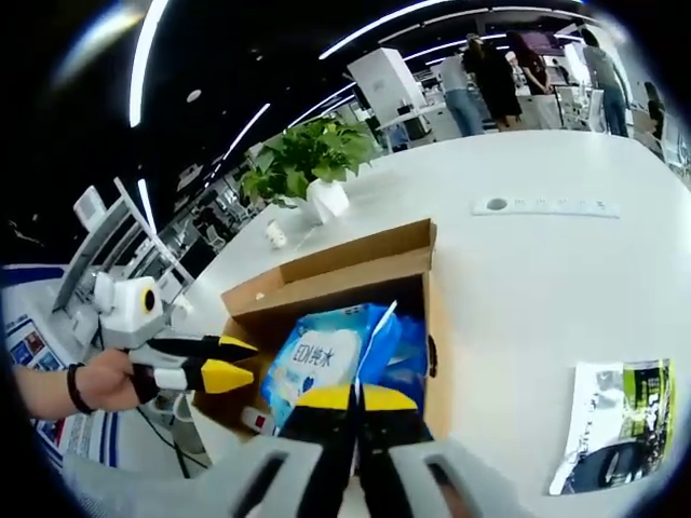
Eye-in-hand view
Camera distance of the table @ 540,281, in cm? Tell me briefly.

Along the camera's viewing axis, the table @ 540,281 is 20.2 cm out.

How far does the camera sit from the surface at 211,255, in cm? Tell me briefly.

In this image, the depth of the surface at 211,255 is roughly 242.1 cm.

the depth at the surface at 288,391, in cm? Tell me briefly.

The camera sees the surface at 288,391 at a depth of 15.5 cm.

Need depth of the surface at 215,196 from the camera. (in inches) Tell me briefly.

The camera sees the surface at 215,196 at a depth of 190.4 in.

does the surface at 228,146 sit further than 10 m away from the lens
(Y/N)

N

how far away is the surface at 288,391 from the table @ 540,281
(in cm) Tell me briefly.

The direct distance between the table @ 540,281 and the surface at 288,391 works out to 28.4 cm.

